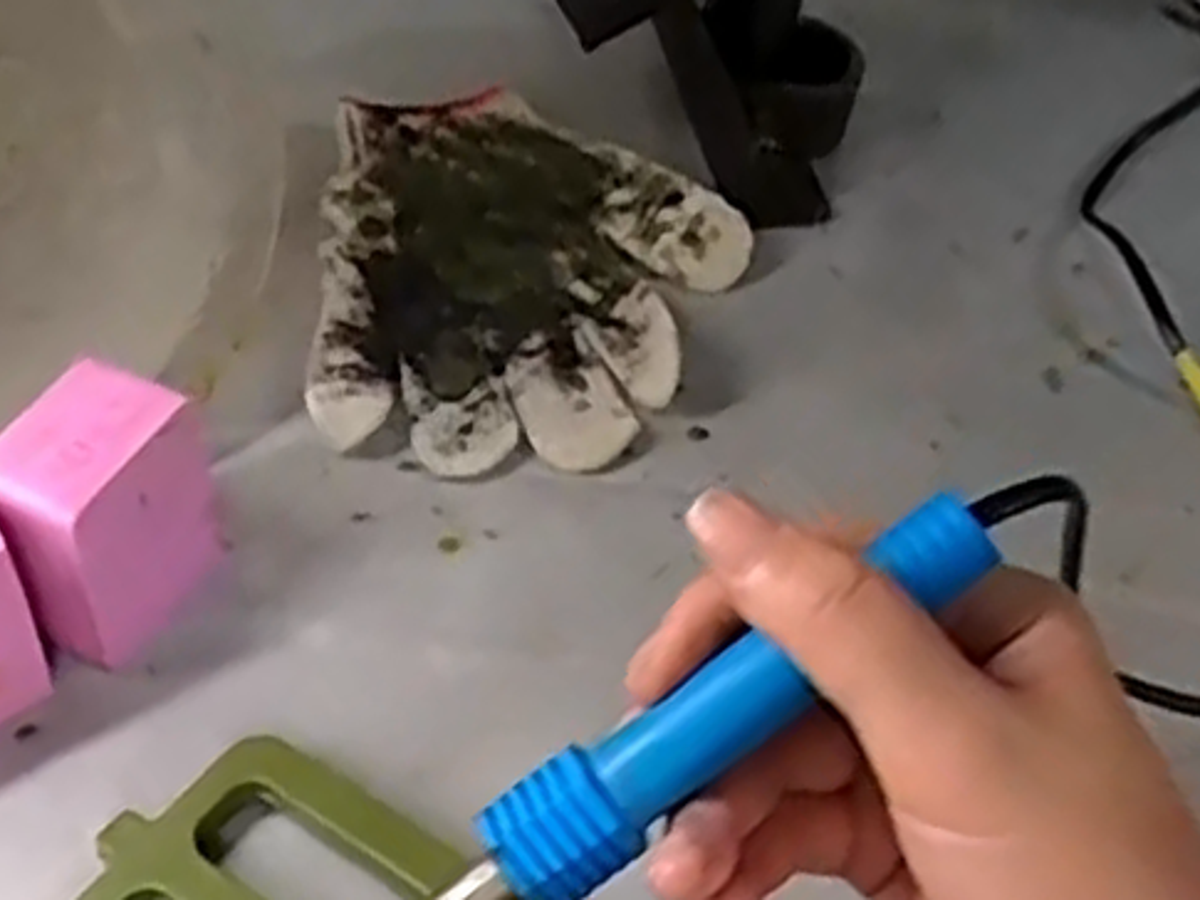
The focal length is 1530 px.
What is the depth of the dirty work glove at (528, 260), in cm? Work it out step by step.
Edges: (318, 254), (751, 254)
Actual size ≈ 15.5 cm
Apparent size = 751 - 318 = 433 px
Depth = focal length * actual size / apparent size = 1530 * 15.5 / 433 = 54.8 cm
